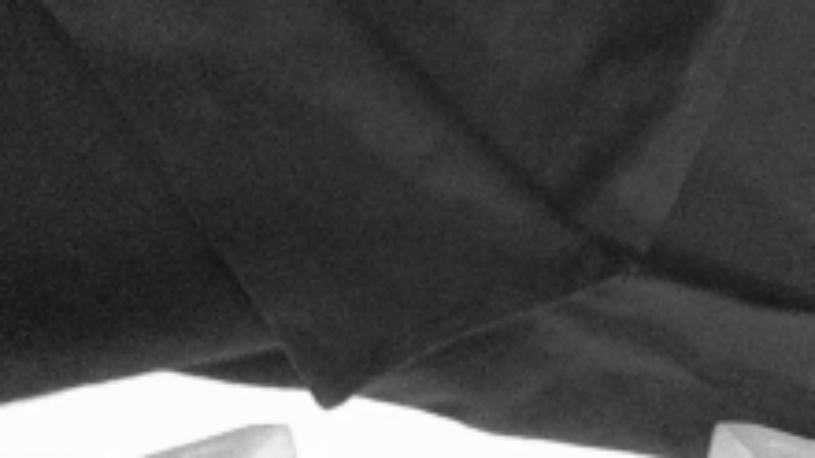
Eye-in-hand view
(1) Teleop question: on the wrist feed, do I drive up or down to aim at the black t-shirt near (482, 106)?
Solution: up
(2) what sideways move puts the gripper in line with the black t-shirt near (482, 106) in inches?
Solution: left 0.2 inches
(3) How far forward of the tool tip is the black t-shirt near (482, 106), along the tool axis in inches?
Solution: 5.0 inches
